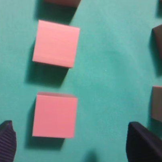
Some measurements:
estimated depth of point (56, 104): 14.4 cm
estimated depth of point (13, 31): 16.2 cm
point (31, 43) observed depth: 16.5 cm
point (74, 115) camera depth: 14.6 cm
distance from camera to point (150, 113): 18.5 cm
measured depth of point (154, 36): 18.2 cm
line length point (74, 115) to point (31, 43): 7.1 cm
